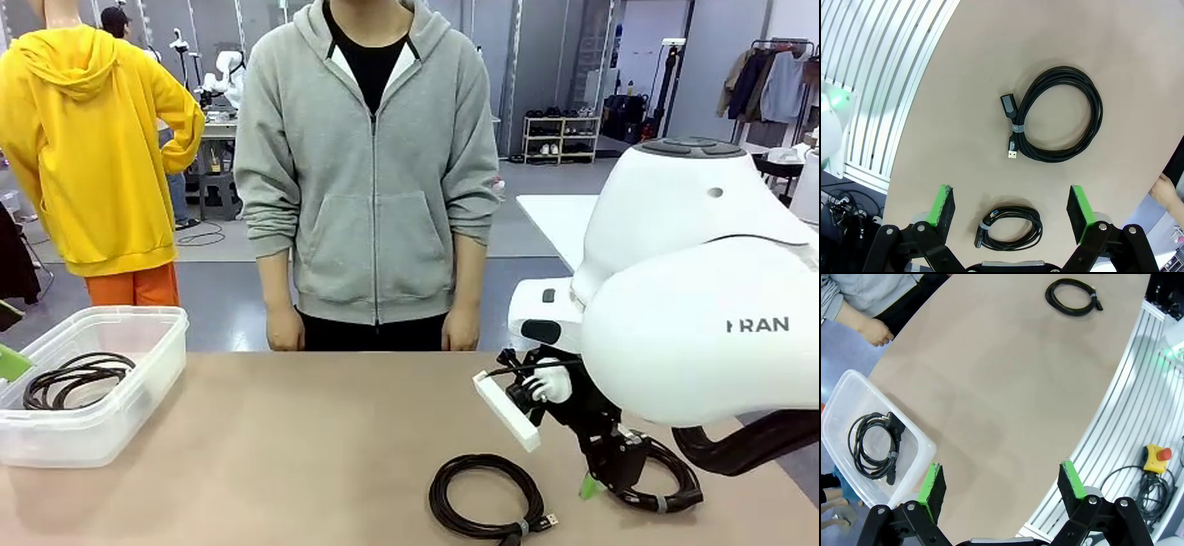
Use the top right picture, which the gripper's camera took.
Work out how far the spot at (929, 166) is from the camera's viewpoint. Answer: The estimated depth of the spot at (929, 166) from the camera is 303 mm.
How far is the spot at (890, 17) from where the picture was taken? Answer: The camera is separated from the spot at (890, 17) by 310 mm.
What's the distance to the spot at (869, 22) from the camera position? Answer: Seen from the camera, the spot at (869, 22) lies at a depth of 302 mm.
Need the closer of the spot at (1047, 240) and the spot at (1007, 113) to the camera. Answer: Comparing the spot at (1047, 240) and the spot at (1007, 113), the smaller distance from the camera belongs to the spot at (1007, 113).
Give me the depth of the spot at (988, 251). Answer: The camera is separated from the spot at (988, 251) by 421 mm.
